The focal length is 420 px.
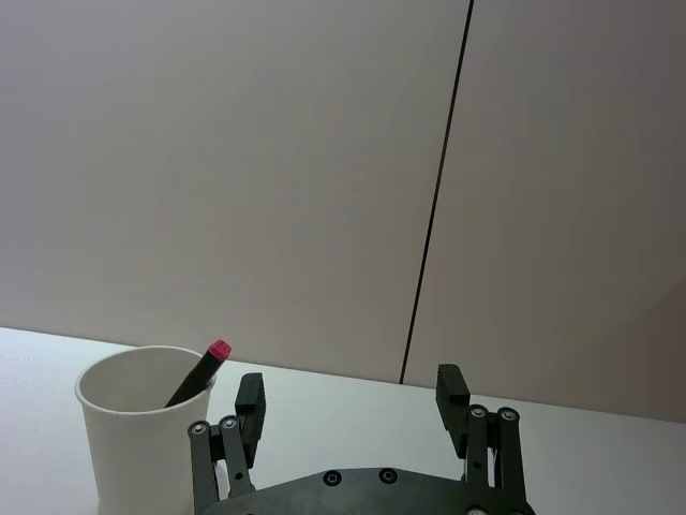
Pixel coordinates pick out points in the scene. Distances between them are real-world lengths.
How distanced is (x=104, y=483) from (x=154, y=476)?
42 millimetres

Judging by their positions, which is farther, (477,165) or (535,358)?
(535,358)

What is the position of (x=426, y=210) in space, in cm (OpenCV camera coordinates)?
(9.7, -5.3, 47.7)

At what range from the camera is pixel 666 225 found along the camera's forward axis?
46.2 centimetres

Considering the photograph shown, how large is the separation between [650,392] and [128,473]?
581 millimetres

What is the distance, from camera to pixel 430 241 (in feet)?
1.597

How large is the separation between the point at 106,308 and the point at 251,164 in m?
0.265

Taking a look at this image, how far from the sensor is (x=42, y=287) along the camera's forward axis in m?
0.525

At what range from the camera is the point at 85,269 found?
518mm

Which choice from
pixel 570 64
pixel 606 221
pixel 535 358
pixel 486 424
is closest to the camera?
pixel 486 424

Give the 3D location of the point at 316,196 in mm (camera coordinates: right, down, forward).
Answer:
(-26, -69, 480)

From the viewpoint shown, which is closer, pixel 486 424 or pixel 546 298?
pixel 486 424

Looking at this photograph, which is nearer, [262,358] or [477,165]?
[477,165]

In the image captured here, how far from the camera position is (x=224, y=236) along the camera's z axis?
0.498 m

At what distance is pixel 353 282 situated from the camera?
50.6cm

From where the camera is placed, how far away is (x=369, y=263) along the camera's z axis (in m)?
0.498

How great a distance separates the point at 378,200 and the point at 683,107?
0.321 meters

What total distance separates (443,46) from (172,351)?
0.384m

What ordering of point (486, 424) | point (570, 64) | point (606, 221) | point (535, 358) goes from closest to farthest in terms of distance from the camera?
point (486, 424) < point (570, 64) < point (606, 221) < point (535, 358)

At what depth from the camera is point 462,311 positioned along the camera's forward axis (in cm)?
50.8

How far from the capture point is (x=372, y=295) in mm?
509

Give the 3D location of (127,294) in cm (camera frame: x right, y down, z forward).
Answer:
(-26.6, 4.6, 52.5)

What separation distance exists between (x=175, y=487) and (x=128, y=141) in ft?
1.205
